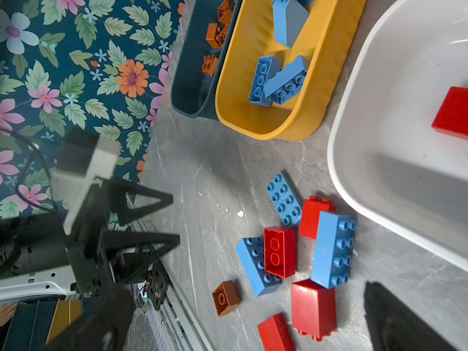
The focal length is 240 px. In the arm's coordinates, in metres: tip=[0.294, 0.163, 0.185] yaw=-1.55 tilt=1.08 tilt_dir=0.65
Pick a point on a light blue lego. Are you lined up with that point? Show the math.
Light blue lego: pixel (332, 261)
Spot straight below the gripper: (390, 271)
Gap right in the image ≈ -0.038 m
Gap up in the image ≈ 0.007 m
Image right, in the arm's axes = (cos(yaw), sin(yaw)) = (cos(-1.55), sin(-1.55)) = (0.021, -1.000)
Image up, in the arm's axes = (-sin(yaw), cos(yaw)) = (1.000, 0.021)
Move = gap right × image right + gap up × image up = -0.038 × (0.021, -1.000) + 0.007 × (1.000, 0.021) = (0.006, 0.038) m
New position = tip + move = (0.294, 0.163) + (0.006, 0.038) = (0.300, 0.201) m
Length of the move = √(0.006² + 0.038²) = 0.038 m
Lined up (within 0.02 m)? 0.038 ≥ 0.02, so no
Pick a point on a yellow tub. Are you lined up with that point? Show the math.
Yellow tub: pixel (290, 121)
Spot straight below the gripper: (390, 271)
Gap right in the image ≈ -0.045 m
Gap up in the image ≈ 0.129 m
Image right, in the arm's axes = (cos(yaw), sin(yaw)) = (cos(-1.55), sin(-1.55)) = (0.021, -1.000)
Image up, in the arm's axes = (-sin(yaw), cos(yaw)) = (1.000, 0.021)
Move = gap right × image right + gap up × image up = -0.045 × (0.021, -1.000) + 0.129 × (1.000, 0.021) = (0.128, 0.048) m
New position = tip + move = (0.294, 0.163) + (0.128, 0.048) = (0.422, 0.211) m
Length of the move = √(0.128² + 0.048²) = 0.137 m
Lined up (within 0.02 m)? 0.137 ≥ 0.02, so no
